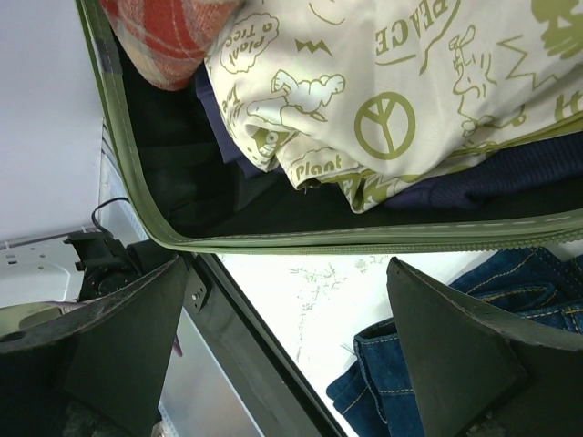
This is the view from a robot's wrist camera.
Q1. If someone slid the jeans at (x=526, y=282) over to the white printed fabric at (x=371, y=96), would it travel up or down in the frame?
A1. up

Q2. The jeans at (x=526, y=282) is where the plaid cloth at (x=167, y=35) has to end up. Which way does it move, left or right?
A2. right

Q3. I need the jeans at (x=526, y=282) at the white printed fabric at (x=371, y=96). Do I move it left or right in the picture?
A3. left

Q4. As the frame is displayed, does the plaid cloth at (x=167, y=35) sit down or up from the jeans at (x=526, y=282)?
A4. up

